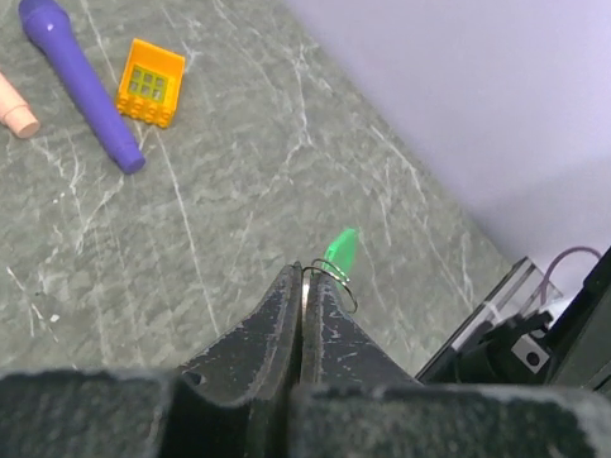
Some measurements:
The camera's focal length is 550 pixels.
Question: From where this photo was taken, how far away is the point at (x=524, y=224)?
Answer: The depth is 83.2 cm.

Question: Who's farther from the camera here, the point at (x=18, y=224) or the point at (x=135, y=68)?
Answer: The point at (x=135, y=68), by depth.

Question: How far away from the viewer does the point at (x=459, y=203) sit?
Answer: Close to 89.1 cm.

Question: At what distance from the camera does the point at (x=325, y=180) appear?
Answer: 73.4 cm.

